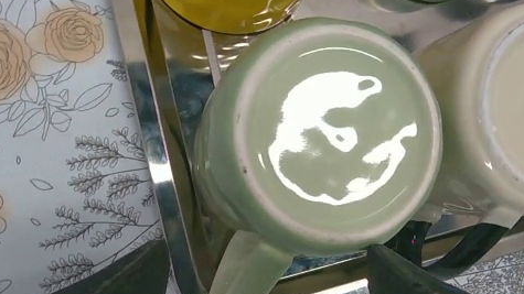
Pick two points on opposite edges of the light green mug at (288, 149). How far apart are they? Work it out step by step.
Real size ≈ 7.2 cm
Opposite edges: (237, 60), (348, 252)
Size in the image = √((348 − 237)² + (252 − 60)²) = 222 px
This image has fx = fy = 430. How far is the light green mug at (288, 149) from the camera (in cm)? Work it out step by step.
Distance = focal length × real size / size in the image = 430 × 7.2 / 222 = 13.9 cm
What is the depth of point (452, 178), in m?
0.171
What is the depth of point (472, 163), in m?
0.159
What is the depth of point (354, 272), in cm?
23.1
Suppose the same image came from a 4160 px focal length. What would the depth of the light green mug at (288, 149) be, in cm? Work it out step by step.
Distance = focal length × real size / size in the image = 4160 × 7.2 / 222 = 134.9 cm
